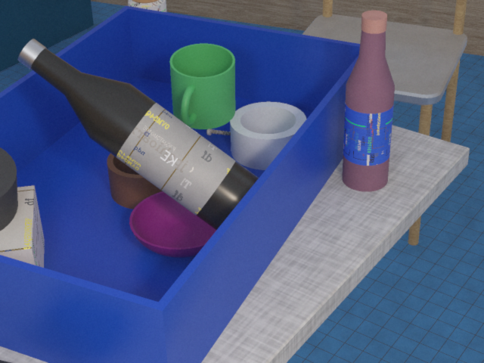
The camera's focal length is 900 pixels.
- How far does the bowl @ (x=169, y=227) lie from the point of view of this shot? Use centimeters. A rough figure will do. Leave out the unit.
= 109
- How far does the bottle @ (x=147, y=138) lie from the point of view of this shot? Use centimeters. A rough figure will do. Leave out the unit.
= 97
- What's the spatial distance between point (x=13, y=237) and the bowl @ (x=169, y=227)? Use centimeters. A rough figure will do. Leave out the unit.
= 21
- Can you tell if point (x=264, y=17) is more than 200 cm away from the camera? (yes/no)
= yes
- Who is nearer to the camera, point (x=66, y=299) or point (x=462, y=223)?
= point (x=66, y=299)
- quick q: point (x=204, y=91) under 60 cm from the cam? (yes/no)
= no
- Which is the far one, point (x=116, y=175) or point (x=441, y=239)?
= point (x=441, y=239)
